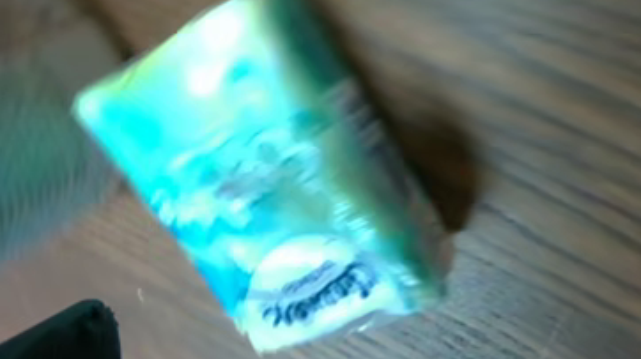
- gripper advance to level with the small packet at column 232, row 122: 0.028 m.
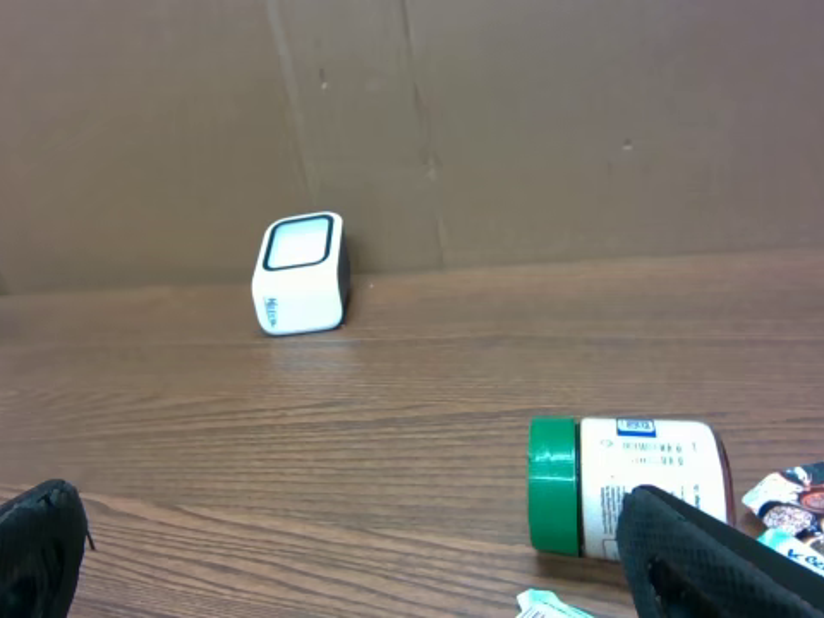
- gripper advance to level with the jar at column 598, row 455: 0.134 m.
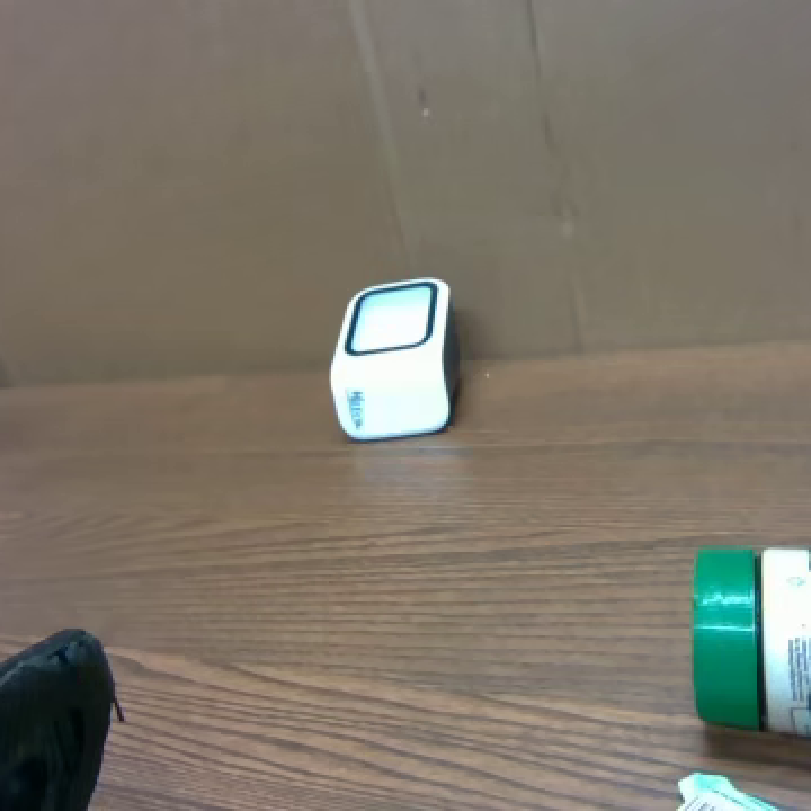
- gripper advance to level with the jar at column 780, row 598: 0.135 m.
